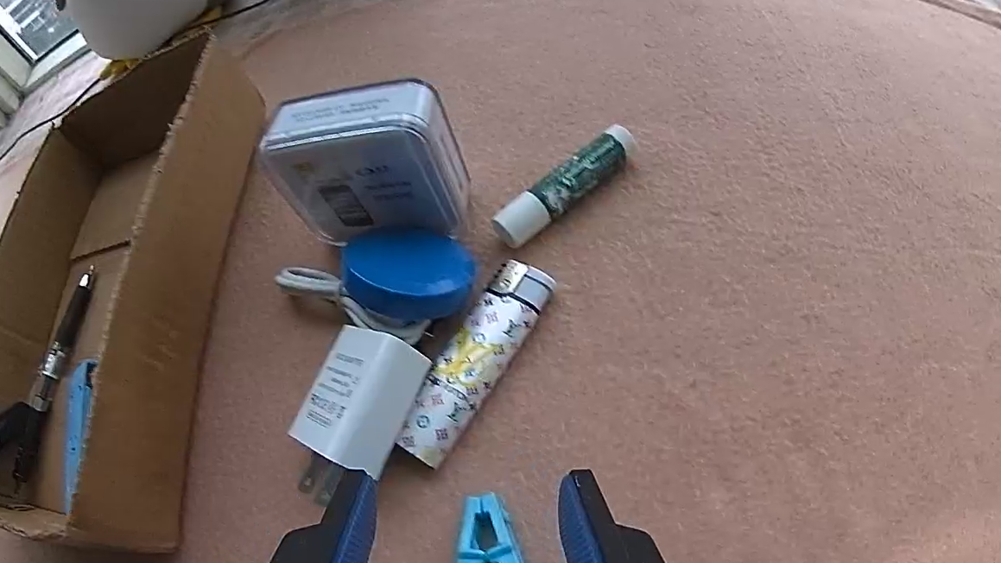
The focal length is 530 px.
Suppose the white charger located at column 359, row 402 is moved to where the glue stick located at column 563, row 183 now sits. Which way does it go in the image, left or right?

right

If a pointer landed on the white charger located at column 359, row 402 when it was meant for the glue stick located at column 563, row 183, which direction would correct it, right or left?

right

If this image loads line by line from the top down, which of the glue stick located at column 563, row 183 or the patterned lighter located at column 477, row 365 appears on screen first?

the glue stick

